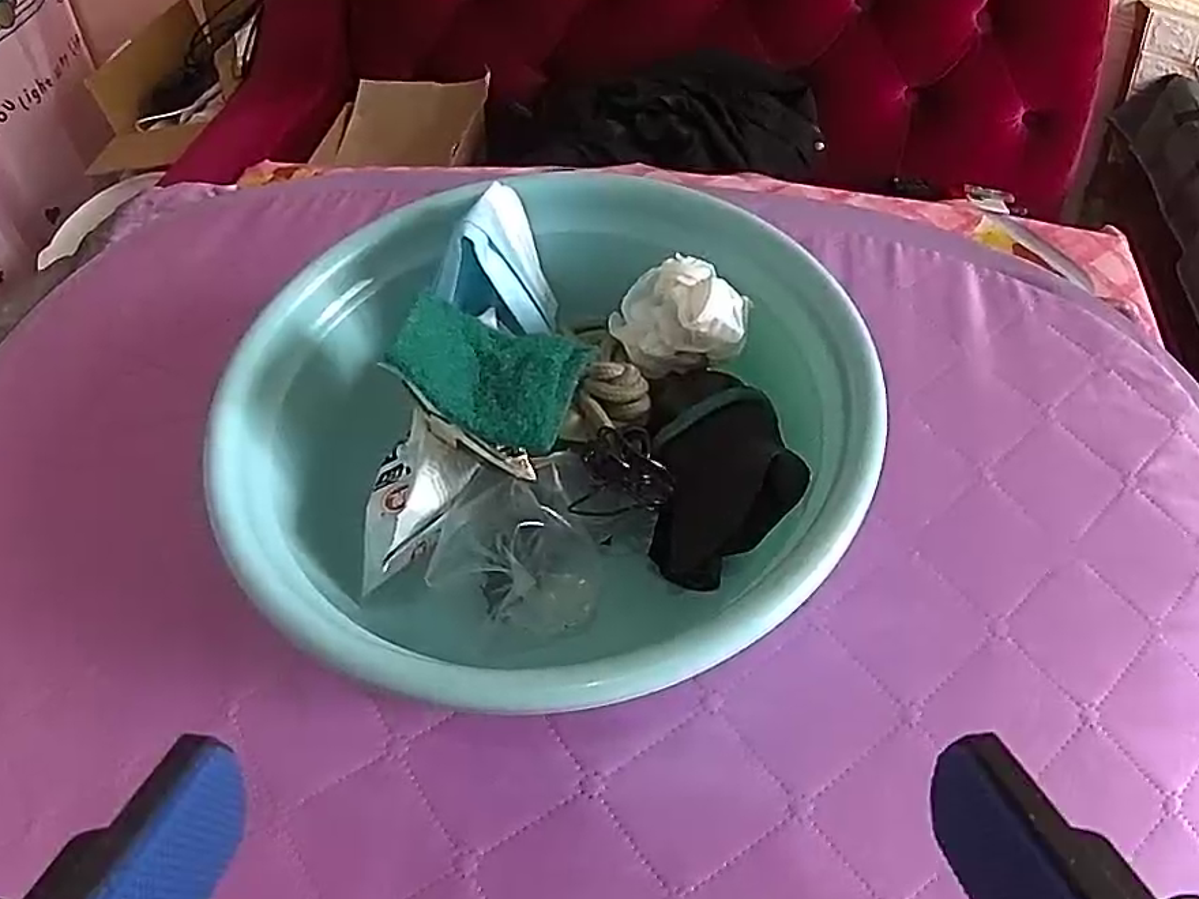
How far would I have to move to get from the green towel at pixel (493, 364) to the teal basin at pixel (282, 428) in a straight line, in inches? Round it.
About 4in

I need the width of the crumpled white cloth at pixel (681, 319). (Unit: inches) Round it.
About 2in

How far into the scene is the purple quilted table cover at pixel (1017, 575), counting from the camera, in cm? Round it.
About 35cm

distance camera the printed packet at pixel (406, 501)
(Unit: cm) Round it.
About 32cm

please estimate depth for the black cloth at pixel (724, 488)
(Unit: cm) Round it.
About 32cm

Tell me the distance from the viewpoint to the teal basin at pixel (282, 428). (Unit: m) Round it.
About 0.35m

